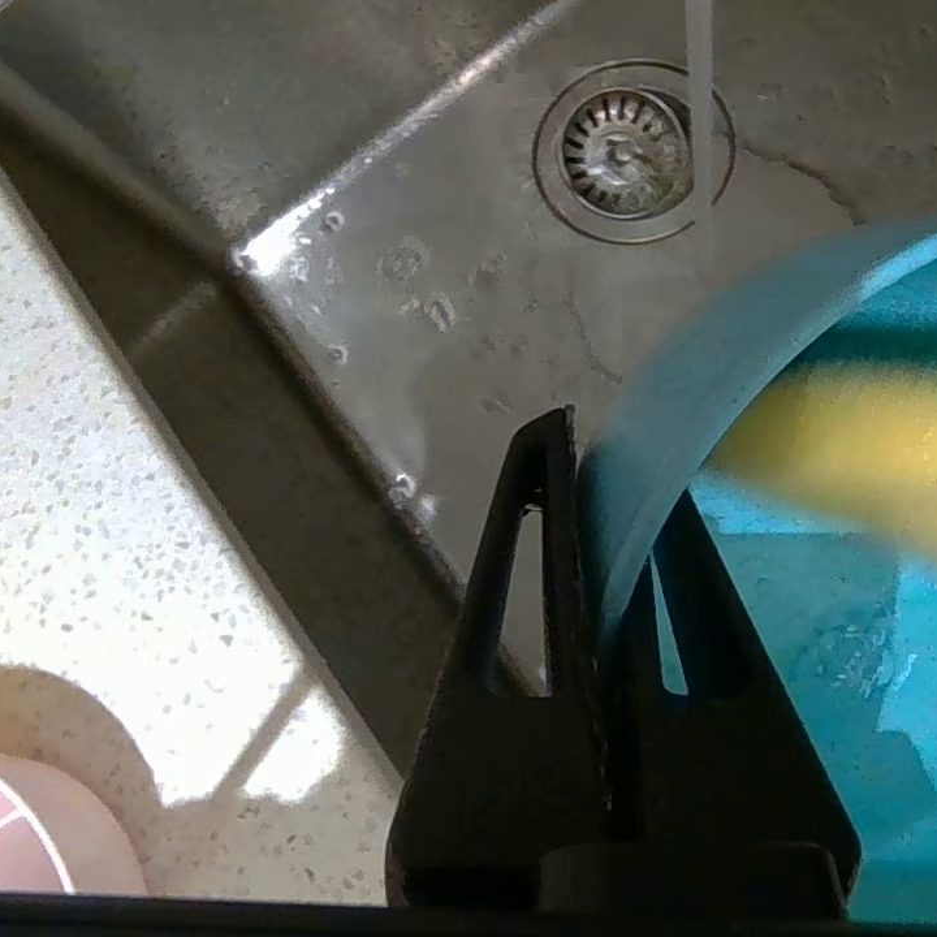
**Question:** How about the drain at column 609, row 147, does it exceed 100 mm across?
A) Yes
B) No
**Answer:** B

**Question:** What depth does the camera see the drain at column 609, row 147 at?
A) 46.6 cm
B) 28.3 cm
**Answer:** A

